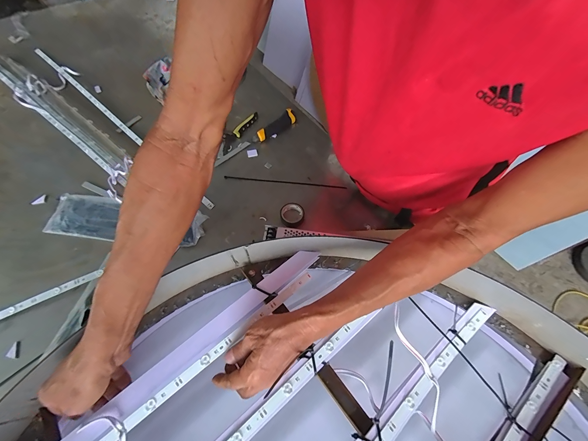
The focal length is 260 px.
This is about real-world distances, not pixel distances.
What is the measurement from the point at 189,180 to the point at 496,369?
56.6 cm

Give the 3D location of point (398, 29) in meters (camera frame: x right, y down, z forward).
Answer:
(0.081, -0.149, 0.202)

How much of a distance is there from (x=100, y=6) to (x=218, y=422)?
61.25 inches

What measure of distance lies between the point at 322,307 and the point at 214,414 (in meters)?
0.269

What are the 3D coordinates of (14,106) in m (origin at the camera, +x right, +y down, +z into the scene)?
(-0.786, -0.320, 0.728)

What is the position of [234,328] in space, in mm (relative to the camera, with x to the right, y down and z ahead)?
(-86, 157, 376)

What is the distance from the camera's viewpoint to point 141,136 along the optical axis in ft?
2.357

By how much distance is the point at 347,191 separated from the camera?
2.072 ft

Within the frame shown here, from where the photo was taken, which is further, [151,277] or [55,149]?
[55,149]

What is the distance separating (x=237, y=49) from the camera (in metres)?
0.231

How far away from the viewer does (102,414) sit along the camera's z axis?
319mm

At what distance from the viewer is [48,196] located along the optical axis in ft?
1.968

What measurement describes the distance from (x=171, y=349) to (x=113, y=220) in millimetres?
303

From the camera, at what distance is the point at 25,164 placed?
2.154ft

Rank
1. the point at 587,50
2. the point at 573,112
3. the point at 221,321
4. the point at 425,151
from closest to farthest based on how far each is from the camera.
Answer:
the point at 587,50 < the point at 573,112 < the point at 425,151 < the point at 221,321

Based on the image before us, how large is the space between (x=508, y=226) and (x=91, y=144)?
864 millimetres

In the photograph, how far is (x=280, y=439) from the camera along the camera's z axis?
1.312 feet

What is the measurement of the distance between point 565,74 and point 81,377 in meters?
0.479

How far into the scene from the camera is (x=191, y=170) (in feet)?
0.985

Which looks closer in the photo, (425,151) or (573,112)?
(573,112)

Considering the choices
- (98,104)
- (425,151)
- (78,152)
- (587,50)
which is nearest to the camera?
(587,50)

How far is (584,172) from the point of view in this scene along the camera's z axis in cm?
19.9

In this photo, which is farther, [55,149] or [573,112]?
[55,149]
